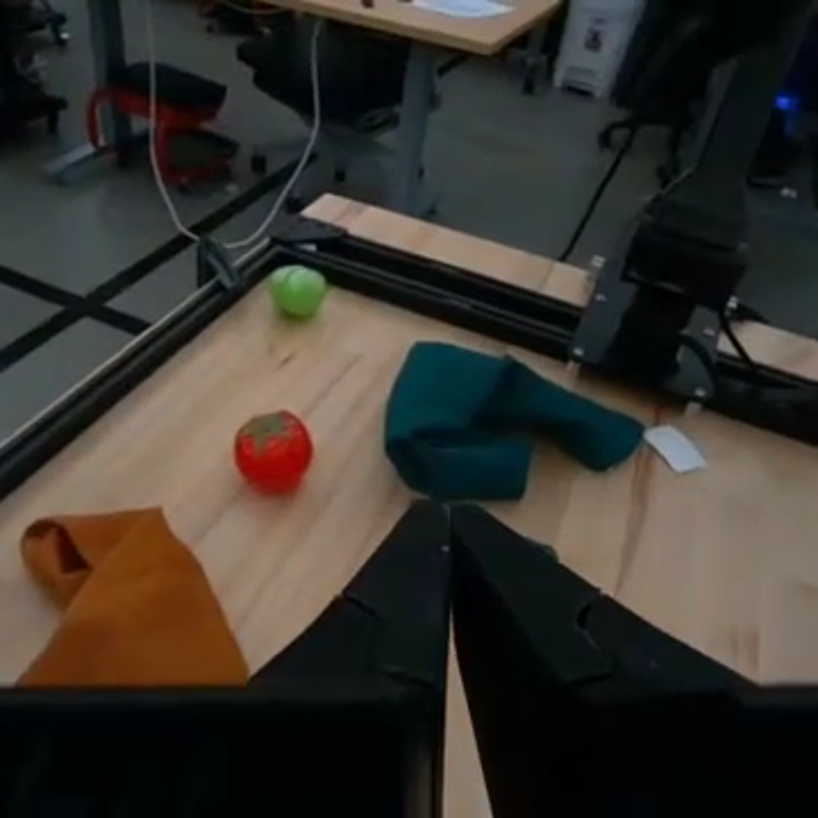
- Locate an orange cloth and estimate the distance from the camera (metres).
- (126,612), 0.379 meters
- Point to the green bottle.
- I don't see any green bottle in this image.
